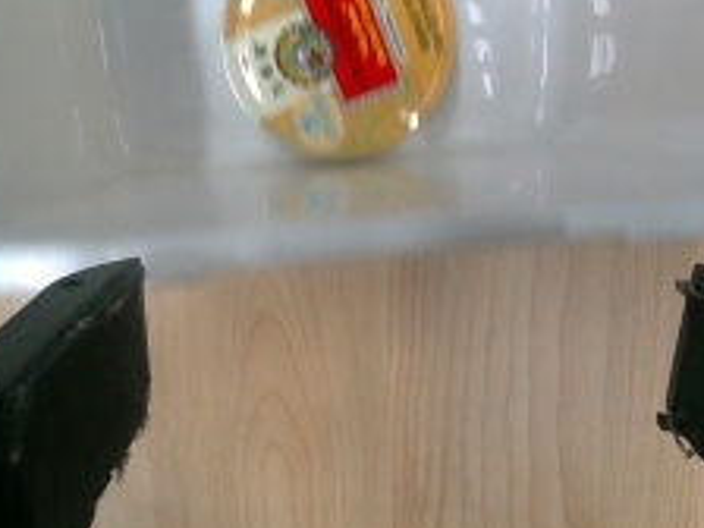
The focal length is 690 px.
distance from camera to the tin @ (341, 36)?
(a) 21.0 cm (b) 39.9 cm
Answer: (a)
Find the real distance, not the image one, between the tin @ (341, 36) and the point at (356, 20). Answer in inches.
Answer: 0.3 in
